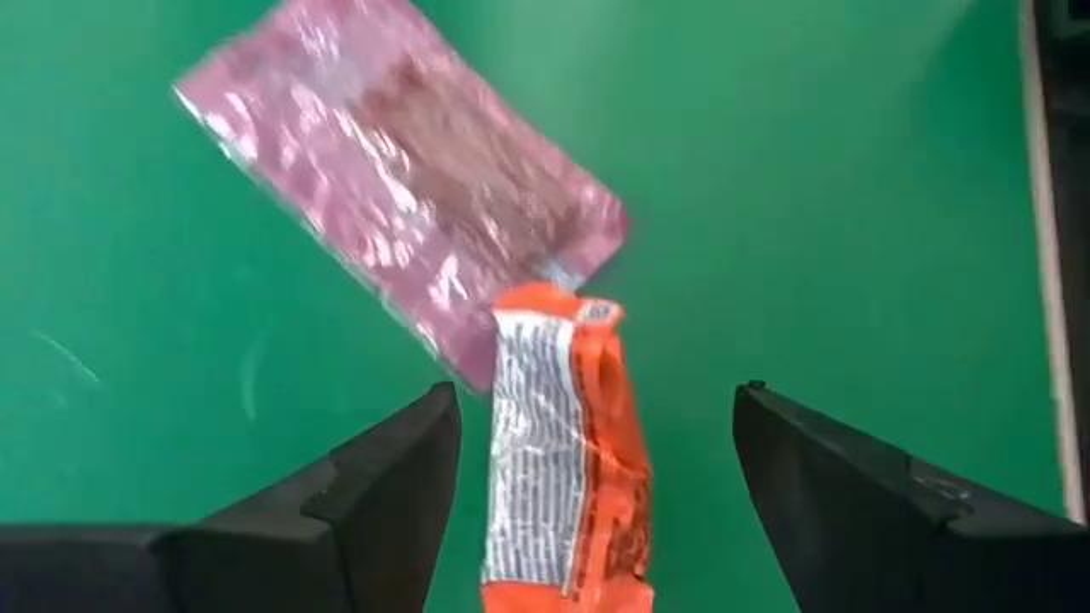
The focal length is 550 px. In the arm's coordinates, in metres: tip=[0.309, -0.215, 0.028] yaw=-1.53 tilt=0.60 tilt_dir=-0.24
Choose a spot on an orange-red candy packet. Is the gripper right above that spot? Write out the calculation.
Orange-red candy packet: at (562, 469)
Going straight down, the gripper lands at: (587, 410)
Error right in the image: about -0.005 m
Error up in the image: about -0.013 m
Image right, in the arm's axes = (cos(yaw), sin(yaw)) = (cos(-1.53), sin(-1.53)) = (0.041, -0.999)
Image up, in the arm's axes = (-sin(yaw), cos(yaw)) = (0.999, 0.041)
Move = error right * image right + error up * image up = -0.005 * (0.041, -0.999) + (-0.013) * (0.999, 0.041) = (-0.013, 0.004) m
Target = tip + move = (0.309, -0.215) + (-0.013, 0.004) = (0.296, -0.211) m
Distance to move = sqrt((-0.013)^2 + 0.004^2) = 0.014 m
Lined up (within 0.02 m)? 0.014 < 0.02, so yes
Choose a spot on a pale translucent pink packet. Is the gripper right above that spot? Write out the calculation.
Pale translucent pink packet: at (401, 188)
Going straight down, the gripper lands at: (587, 410)
Error right in the image: about -0.044 m
Error up in the image: about 0.059 m
Image right, in the arm's axes = (cos(yaw), sin(yaw)) = (cos(-1.53), sin(-1.53)) = (0.041, -0.999)
Image up, in the arm's axes = (-sin(yaw), cos(yaw)) = (0.999, 0.041)
Move = error right * image right + error up * image up = -0.044 * (0.041, -0.999) + 0.059 * (0.999, 0.041) = (0.057, 0.046) m
Target = tip + move = (0.309, -0.215) + (0.057, 0.046) = (0.366, -0.169) m
Distance to move = sqrt(0.057^2 + 0.046^2) = 0.073 m
Lined up (within 0.02 m)? 0.073 >= 0.02, so no
